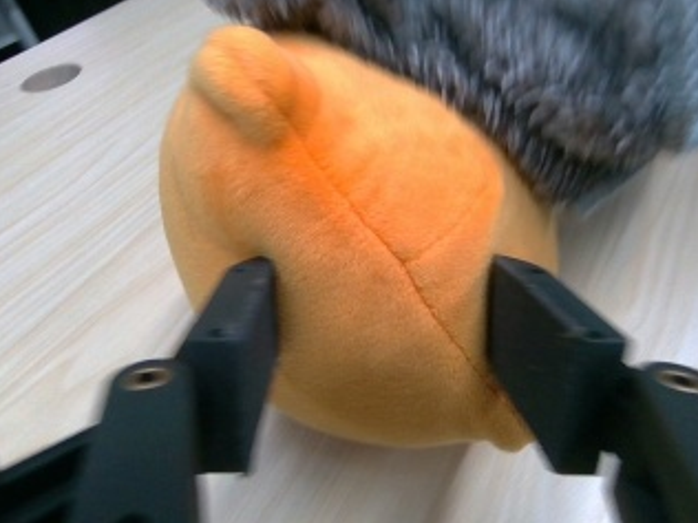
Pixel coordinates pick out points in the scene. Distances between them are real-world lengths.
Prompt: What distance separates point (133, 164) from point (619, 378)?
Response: about 29.4 cm

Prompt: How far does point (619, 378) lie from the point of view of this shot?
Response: about 6.6 cm

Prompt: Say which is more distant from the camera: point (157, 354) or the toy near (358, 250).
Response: point (157, 354)

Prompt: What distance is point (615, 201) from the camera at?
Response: about 22.8 cm

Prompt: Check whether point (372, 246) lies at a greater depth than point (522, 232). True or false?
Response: false

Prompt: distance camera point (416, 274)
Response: about 8.7 cm

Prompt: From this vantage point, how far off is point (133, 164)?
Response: about 29.3 cm

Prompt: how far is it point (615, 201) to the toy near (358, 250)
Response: about 19.1 cm

